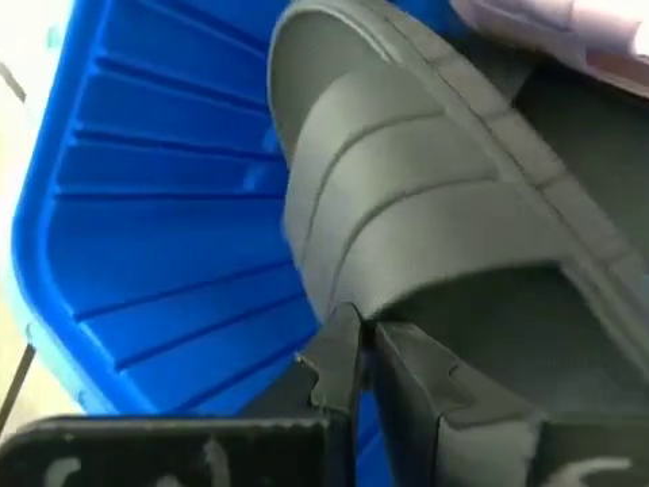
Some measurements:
more distant: point (357,135) or point (310,376): point (357,135)
camera depth of the sole at pixel (540,169): 119 mm
point (590,181) compared to point (472,314), nearer: point (472,314)
d(point (461,259), the sole at pixel (540,169)): 40 mm
nearest pick (point (335,325), point (440,138)): point (335,325)
point (590,181) to point (335,325) dist: 203 mm
